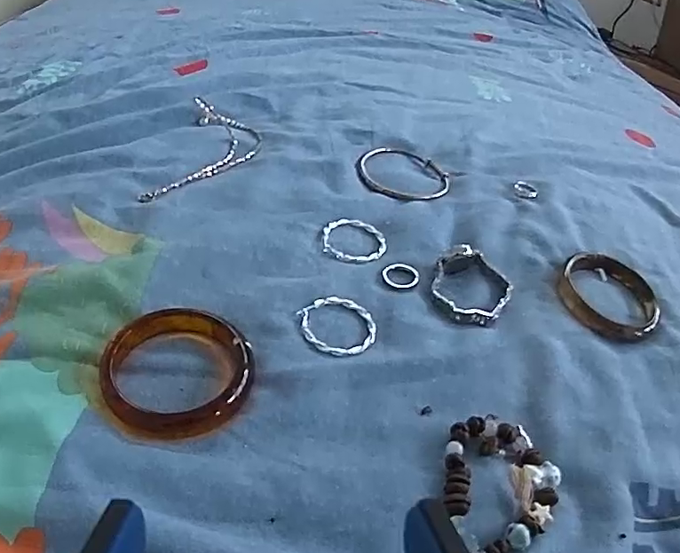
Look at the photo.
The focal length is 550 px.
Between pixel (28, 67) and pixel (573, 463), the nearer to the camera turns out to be pixel (573, 463).
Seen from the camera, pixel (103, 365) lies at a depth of 24.3 centimetres.
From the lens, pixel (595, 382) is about 26.8 centimetres away.
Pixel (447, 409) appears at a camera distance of 24.9 centimetres.
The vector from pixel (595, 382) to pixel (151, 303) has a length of 24.3 centimetres.
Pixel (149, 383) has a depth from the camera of 24.4 centimetres.
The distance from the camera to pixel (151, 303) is 28.1 centimetres.
